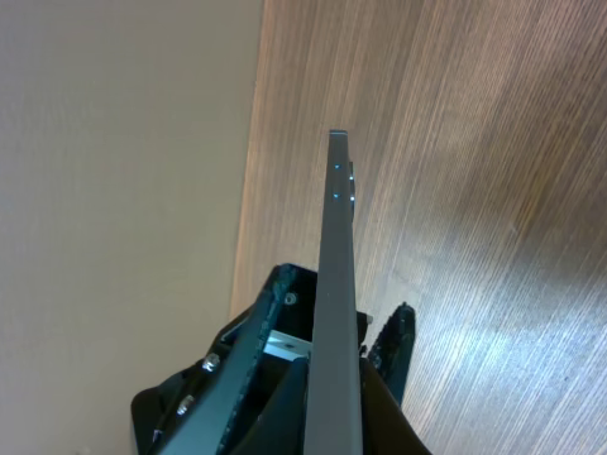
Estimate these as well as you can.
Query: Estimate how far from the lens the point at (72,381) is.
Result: Close to 59.9 centimetres.
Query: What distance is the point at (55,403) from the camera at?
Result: That's 59.9 centimetres.
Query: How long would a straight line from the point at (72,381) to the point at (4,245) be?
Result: They're about 24.0 centimetres apart.
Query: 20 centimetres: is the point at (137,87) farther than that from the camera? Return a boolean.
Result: true
